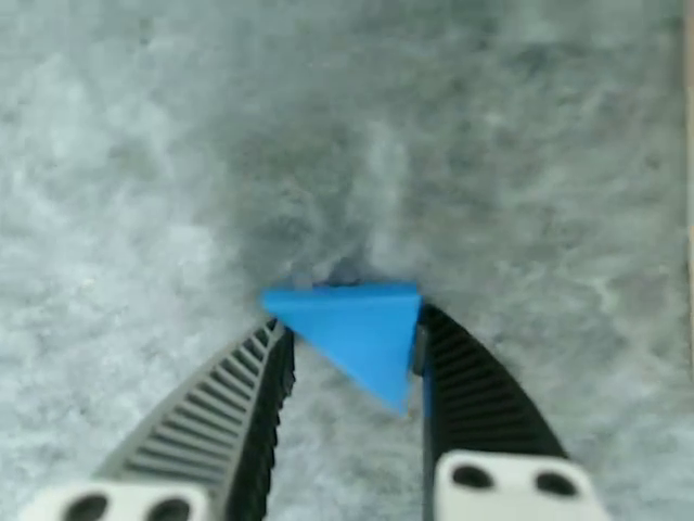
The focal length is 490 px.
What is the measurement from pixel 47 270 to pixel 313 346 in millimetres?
59

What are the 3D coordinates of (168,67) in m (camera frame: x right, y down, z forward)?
(-0.029, -0.032, 0.084)

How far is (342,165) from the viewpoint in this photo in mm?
93

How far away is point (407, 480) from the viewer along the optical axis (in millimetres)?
142

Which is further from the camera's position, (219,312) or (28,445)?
(28,445)

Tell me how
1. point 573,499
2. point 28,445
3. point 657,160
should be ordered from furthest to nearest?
point 28,445, point 657,160, point 573,499

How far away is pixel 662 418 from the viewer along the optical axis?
0.13m

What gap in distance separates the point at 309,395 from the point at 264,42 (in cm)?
8.2

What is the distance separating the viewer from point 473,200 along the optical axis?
9.7 cm

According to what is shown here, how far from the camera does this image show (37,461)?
13.3 cm

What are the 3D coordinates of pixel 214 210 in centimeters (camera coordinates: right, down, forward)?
(-2.4, -0.9, 9.7)

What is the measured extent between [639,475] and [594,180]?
95 mm

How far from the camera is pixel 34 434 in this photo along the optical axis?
0.13 metres

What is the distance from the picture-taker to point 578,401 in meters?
0.12

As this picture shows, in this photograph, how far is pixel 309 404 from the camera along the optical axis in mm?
126

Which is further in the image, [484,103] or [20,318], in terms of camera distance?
[20,318]

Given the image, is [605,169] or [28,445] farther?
[28,445]

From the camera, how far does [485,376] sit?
9.6cm

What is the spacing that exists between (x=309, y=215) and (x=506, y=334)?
0.05 m

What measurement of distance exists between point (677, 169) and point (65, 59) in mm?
112

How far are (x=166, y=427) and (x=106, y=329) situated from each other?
36mm

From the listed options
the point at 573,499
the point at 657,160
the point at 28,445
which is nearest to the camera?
the point at 573,499

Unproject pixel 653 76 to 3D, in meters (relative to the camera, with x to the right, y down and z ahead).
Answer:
(0.055, -0.031, 0.086)
